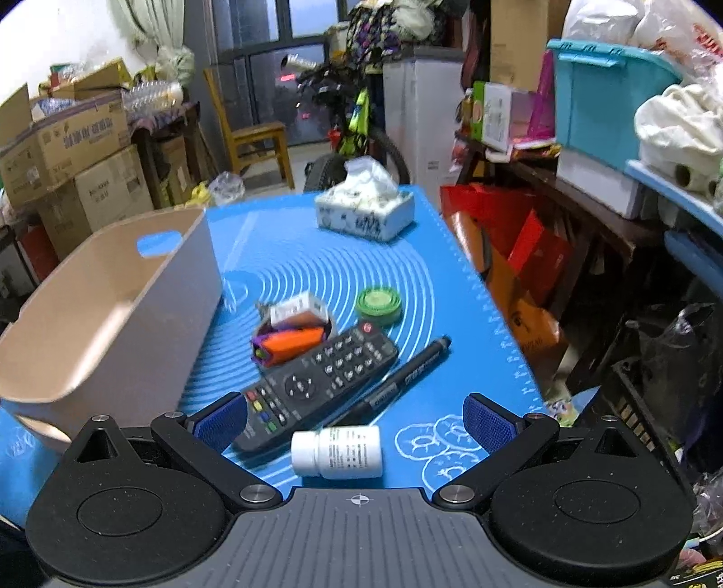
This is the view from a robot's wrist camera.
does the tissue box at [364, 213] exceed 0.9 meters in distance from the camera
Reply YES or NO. NO
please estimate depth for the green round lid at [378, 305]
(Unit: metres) 0.345 meters
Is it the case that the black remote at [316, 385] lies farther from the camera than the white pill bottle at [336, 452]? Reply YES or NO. YES
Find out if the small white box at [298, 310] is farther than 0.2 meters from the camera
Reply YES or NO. YES
